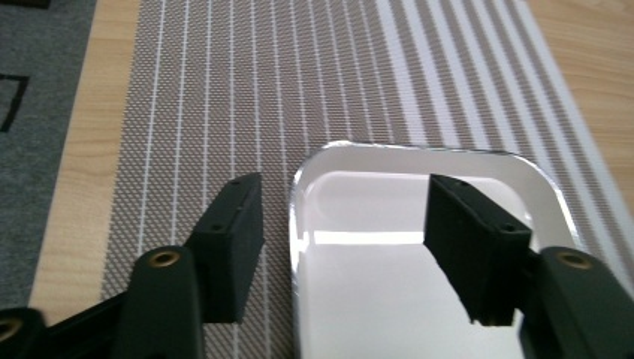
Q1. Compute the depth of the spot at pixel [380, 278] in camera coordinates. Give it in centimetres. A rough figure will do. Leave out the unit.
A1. 15

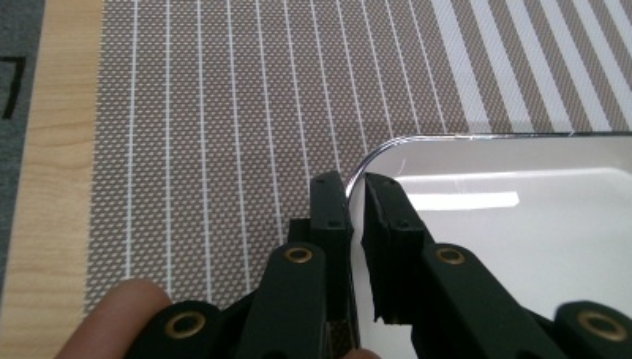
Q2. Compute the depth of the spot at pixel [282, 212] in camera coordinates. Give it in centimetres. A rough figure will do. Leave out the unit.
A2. 13

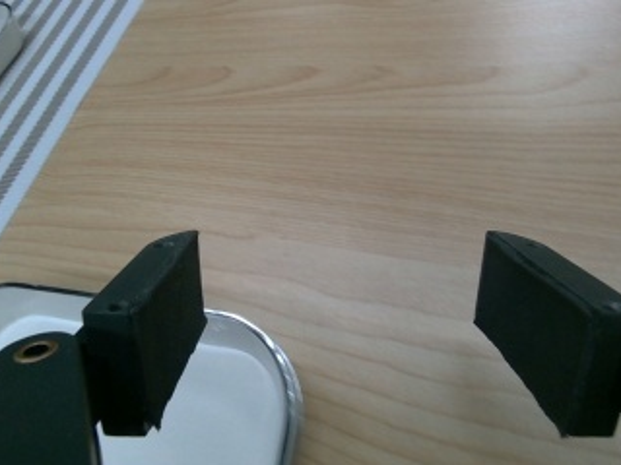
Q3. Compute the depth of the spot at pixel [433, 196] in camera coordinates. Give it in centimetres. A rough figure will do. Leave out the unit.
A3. 16

